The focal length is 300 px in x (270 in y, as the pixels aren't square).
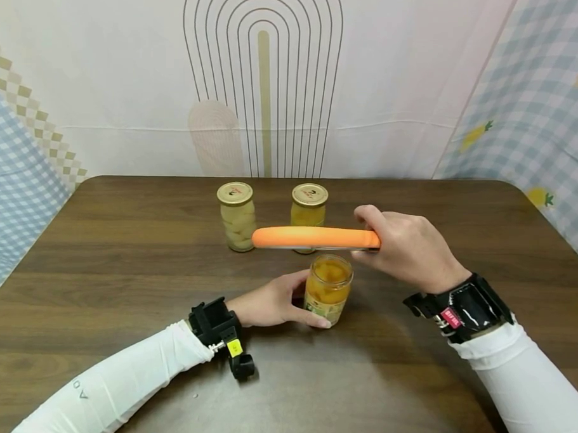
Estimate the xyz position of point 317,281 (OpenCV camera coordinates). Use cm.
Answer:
(3.5, 8.9, 37.4)

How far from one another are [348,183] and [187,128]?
1.241ft

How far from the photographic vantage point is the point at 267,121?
1.919ft

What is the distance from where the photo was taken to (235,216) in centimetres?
48.5

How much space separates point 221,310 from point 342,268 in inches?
6.57

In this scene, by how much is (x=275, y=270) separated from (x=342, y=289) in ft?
0.554

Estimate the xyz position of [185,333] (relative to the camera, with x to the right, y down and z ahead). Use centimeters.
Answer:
(-12.6, 15.8, 36.4)

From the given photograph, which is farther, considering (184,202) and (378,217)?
(184,202)

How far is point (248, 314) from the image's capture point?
393 millimetres

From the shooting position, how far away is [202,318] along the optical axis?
14.80 inches

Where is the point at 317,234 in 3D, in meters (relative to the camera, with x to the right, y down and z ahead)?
(0.030, 0.020, 0.316)

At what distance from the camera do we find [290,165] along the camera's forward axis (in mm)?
683

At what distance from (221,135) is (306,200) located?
0.274m

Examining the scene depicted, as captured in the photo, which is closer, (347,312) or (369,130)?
(347,312)

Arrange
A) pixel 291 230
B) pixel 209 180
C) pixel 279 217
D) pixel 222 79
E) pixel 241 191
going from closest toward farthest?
pixel 291 230 < pixel 241 191 < pixel 222 79 < pixel 279 217 < pixel 209 180

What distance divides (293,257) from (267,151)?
0.263 meters

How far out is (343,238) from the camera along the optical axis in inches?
12.68

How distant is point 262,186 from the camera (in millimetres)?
706

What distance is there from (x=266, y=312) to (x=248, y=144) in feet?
1.275

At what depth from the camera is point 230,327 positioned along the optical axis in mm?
382

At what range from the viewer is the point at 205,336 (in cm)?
37.0

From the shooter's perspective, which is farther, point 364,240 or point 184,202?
point 184,202

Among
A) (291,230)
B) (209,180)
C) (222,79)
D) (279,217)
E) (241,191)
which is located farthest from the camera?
(209,180)
